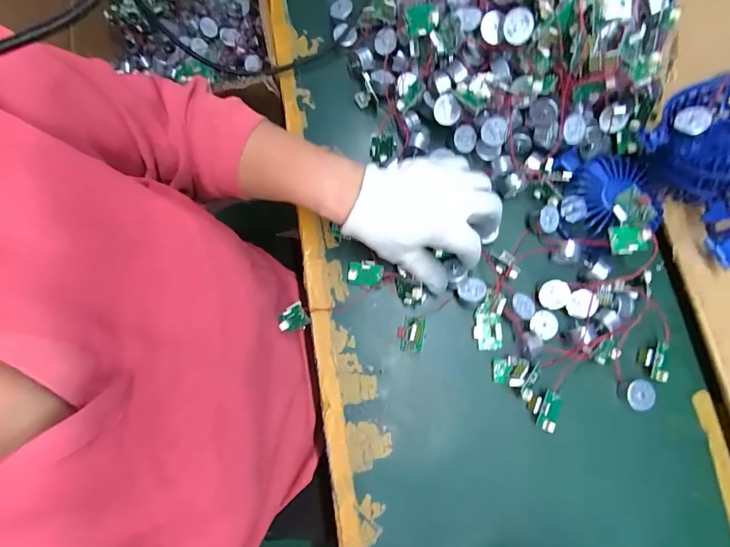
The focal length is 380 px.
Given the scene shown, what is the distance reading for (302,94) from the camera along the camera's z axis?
14.92 inches

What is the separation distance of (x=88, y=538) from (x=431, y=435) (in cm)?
29.8

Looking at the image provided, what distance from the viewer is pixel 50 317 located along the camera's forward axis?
17.1 cm

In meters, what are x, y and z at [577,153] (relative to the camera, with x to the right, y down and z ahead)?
(0.200, -0.114, 0.359)

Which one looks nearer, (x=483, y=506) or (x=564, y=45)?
(x=564, y=45)

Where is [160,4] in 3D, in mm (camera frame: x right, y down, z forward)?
(-330, -433, 615)

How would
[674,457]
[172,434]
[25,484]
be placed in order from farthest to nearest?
[674,457]
[172,434]
[25,484]

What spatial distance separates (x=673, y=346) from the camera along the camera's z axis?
34.3 centimetres

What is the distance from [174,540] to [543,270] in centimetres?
33.5

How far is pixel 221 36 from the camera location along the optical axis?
56.7cm

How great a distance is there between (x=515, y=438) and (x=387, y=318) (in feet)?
0.585

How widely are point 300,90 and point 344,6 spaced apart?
0.100m

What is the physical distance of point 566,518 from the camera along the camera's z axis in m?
0.335

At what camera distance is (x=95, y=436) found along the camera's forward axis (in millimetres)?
177

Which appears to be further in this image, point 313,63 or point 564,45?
point 313,63

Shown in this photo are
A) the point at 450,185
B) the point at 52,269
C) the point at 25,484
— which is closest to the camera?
the point at 25,484

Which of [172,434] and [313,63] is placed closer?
[172,434]

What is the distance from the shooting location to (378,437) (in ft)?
1.040

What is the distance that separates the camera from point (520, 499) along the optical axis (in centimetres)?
35.3

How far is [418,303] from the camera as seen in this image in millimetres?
338

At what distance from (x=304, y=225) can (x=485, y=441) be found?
0.276 m

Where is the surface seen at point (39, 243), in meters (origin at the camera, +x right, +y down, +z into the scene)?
(-0.148, -0.014, 0.174)

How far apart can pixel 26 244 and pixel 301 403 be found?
0.834ft
